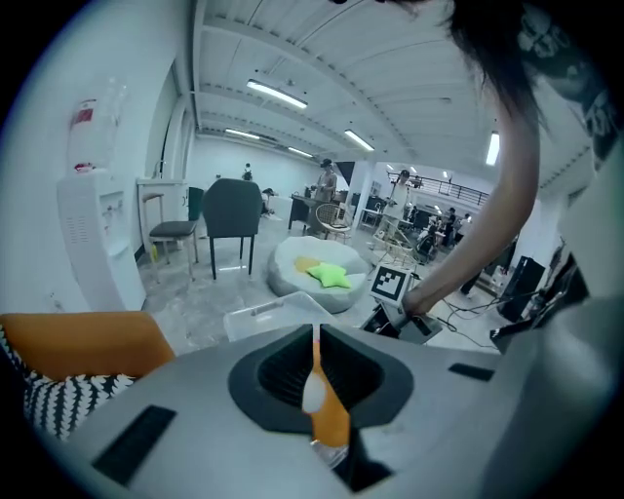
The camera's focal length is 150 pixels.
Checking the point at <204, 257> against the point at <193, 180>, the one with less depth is the point at <204, 257>.
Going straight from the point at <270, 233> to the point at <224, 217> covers 1.68 meters.
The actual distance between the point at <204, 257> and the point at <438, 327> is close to 1.79 meters.
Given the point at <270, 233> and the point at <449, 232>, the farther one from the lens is the point at <449, 232>.
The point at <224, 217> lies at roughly 0.89 meters from the camera.
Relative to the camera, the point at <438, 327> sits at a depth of 0.18 meters.
